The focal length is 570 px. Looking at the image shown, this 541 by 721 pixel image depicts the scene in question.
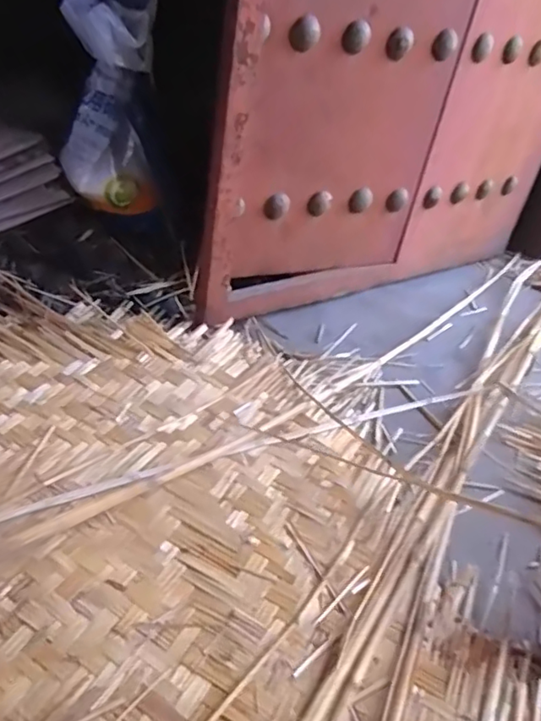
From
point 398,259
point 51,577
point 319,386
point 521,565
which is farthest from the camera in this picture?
point 398,259

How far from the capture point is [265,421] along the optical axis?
3.378ft

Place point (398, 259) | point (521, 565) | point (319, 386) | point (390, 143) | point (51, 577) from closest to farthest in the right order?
point (51, 577) → point (521, 565) → point (319, 386) → point (390, 143) → point (398, 259)

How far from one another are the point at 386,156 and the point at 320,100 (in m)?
0.238

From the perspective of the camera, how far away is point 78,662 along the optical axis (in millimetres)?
647

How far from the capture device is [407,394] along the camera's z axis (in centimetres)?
124.9

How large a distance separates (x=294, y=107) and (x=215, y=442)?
0.714 meters

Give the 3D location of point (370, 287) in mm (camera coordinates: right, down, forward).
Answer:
(261, -196, 1556)

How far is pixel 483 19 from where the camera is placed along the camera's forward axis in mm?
1281

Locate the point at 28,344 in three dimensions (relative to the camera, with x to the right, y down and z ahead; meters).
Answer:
(-0.479, -0.032, 1.077)

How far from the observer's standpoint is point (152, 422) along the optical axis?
0.981 meters

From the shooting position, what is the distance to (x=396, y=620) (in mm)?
752

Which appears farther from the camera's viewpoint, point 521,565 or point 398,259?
point 398,259

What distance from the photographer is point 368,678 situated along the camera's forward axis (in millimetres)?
687

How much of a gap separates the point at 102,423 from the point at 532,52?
4.382 feet

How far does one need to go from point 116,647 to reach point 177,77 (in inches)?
42.82

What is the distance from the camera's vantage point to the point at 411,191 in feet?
4.836

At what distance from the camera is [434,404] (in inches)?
46.72

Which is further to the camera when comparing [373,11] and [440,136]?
[440,136]

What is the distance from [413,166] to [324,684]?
1177 mm

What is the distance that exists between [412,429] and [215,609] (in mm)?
538

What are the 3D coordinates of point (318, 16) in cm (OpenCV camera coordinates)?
(8.5, -65.5, 109.3)

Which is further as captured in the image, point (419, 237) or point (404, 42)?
point (419, 237)
